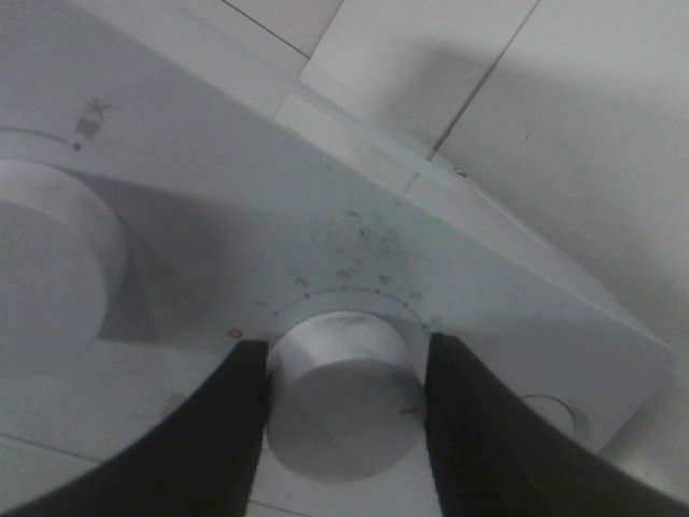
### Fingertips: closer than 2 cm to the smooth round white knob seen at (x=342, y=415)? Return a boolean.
true

